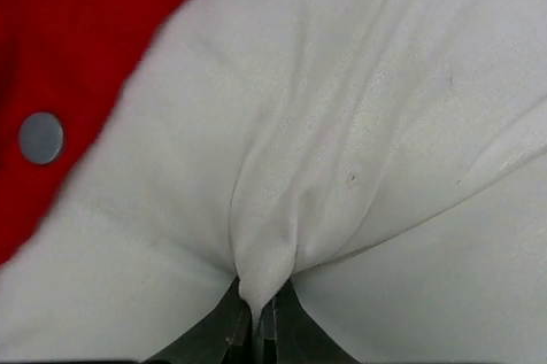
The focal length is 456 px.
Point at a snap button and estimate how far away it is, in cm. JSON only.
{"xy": [40, 138], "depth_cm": 14.8}
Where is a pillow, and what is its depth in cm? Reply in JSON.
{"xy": [371, 113], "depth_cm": 15.0}
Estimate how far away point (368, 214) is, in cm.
15.3
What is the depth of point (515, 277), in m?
0.168
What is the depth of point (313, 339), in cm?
8.8
